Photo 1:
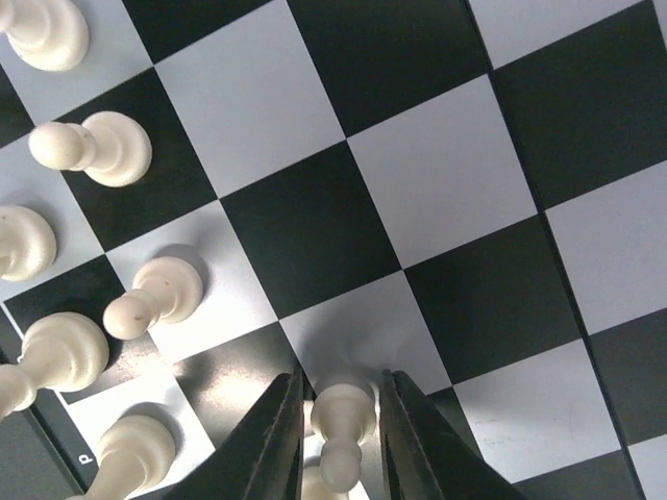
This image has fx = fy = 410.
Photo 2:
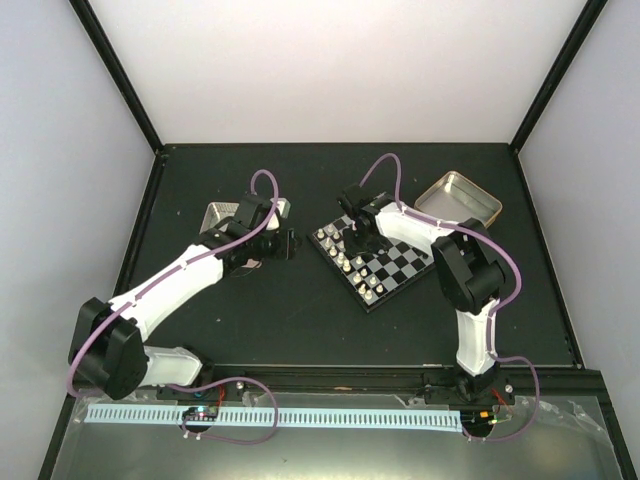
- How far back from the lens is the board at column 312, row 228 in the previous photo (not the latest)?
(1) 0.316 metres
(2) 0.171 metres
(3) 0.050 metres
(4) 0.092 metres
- (4) 0.092 metres
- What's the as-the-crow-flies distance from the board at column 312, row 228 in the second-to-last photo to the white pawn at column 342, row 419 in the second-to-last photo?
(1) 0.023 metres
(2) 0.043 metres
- (2) 0.043 metres
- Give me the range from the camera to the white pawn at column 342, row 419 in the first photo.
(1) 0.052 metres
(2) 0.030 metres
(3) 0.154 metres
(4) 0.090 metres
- (4) 0.090 metres
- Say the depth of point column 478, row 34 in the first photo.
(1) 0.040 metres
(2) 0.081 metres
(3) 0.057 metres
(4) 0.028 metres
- (2) 0.081 metres
